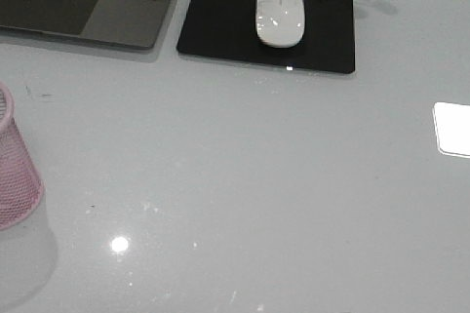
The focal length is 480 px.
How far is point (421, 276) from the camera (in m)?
0.408
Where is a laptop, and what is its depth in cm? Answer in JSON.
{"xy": [127, 23], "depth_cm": 57.2}
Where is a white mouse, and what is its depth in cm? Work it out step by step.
Location: (280, 19)
Opposite edges: (256, 23), (303, 23)
Size in pixels = 303 - 256 = 47 px
True size: about 5.5 cm
Depth = focal length * true size / size in pixels = 480 * 5.5 / 47 = 56.2 cm
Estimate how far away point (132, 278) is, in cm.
39.3
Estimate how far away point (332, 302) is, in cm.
39.0
